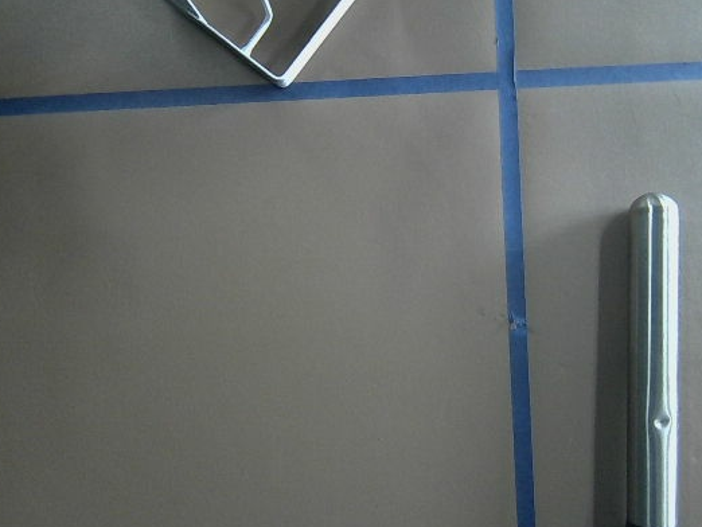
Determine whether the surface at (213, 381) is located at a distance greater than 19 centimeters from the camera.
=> Yes.
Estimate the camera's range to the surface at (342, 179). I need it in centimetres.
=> ~34.9 centimeters.
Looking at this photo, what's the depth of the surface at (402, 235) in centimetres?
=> ~34.6 centimeters.
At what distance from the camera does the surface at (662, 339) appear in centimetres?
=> ~32.2 centimeters.
